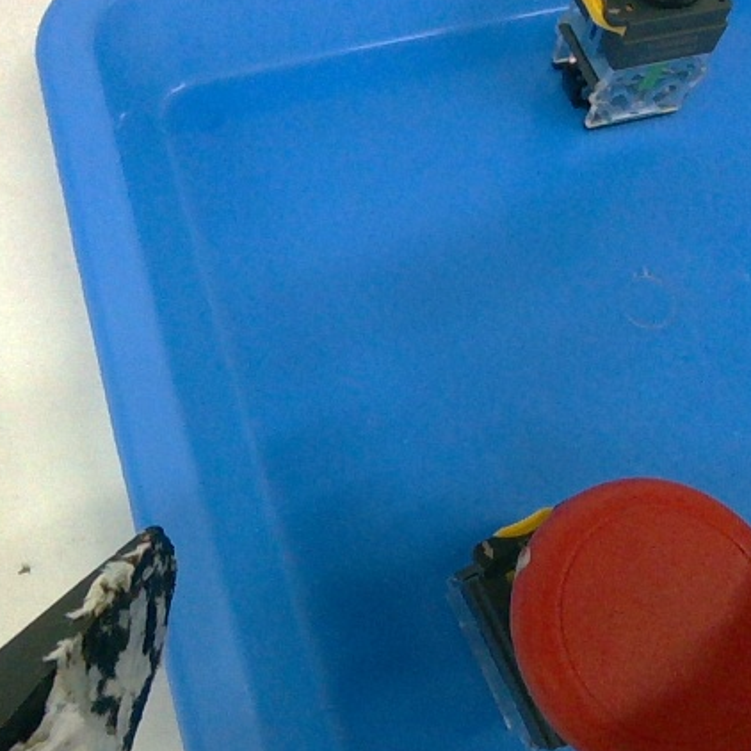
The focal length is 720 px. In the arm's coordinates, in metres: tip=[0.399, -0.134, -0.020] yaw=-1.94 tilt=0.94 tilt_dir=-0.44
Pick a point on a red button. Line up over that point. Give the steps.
Red button: pixel (657, 629)
Going straight down, the gripper lands at: (436, 607)
Gap right in the image ≈ 0.021 m
Gap up in the image ≈ -0.011 m
Image right, in the arm's axes = (cos(yaw), sin(yaw)) = (cos(-1.94), sin(-1.94)) = (-0.361, -0.933)
Image up, in the arm's axes = (-sin(yaw), cos(yaw)) = (0.933, -0.361)
Move = gap right × image right + gap up × image up = 0.021 × (-0.361, -0.933) + (-0.011) × (0.933, -0.361) = (-0.018, -0.016) m
Target = tip + move = (0.399, -0.134) + (-0.018, -0.016) = (0.381, -0.150) m
Length of the move = √((-0.018)² + (-0.016)²) = 0.024 m
Lined up before the move (within 0.02 m)? 0.024 ≥ 0.02, so no
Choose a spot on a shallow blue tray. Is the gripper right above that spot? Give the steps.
Shallow blue tray: pixel (363, 299)
Going straight down, the gripper lands at: (436, 607)
Gap right in the image ≈ -0.016 m
Gap up in the image ≈ 0.077 m
Image right, in the arm's axes = (cos(yaw), sin(yaw)) = (cos(-1.94), sin(-1.94)) = (-0.361, -0.933)
Image up, in the arm's axes = (-sin(yaw), cos(yaw)) = (0.933, -0.361)
Move = gap right × image right + gap up × image up = -0.016 × (-0.361, -0.933) + 0.077 × (0.933, -0.361) = (0.078, -0.013) m
Target = tip + move = (0.399, -0.134) + (0.078, -0.013) = (0.477, -0.147) m
Length of the move = √(0.078² + (-0.013)²) = 0.079 m
Lined up (within 0.02 m)? 0.079 ≥ 0.02, so no
